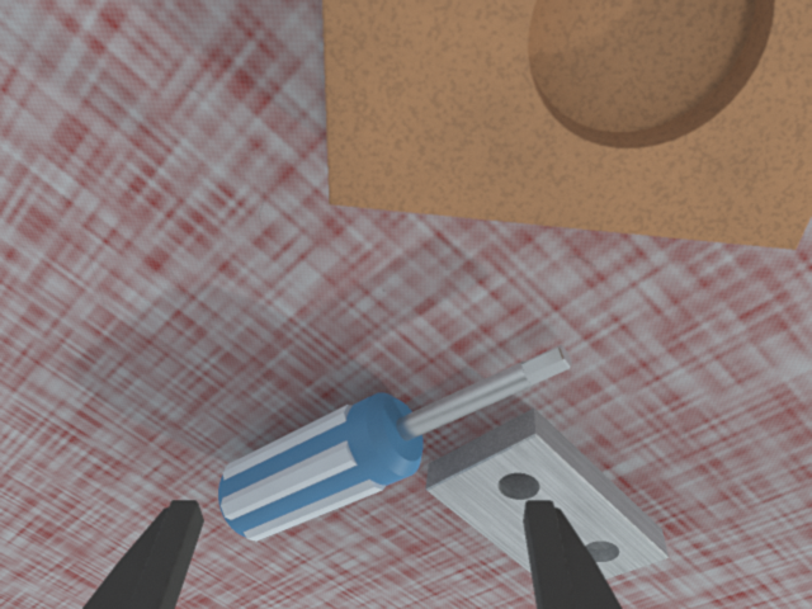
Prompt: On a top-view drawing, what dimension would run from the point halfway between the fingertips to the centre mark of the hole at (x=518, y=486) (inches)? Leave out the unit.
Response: 2

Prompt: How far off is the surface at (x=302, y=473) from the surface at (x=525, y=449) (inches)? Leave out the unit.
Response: 2

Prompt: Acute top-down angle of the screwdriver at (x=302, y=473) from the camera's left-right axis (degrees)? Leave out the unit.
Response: 38

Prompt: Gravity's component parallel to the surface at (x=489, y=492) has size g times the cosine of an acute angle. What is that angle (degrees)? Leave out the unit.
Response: 90

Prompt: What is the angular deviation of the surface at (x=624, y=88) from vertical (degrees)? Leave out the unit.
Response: 90

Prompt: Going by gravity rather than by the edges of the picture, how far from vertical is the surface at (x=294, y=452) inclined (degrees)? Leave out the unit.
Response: 21

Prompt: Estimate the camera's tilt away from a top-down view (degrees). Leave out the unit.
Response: 36

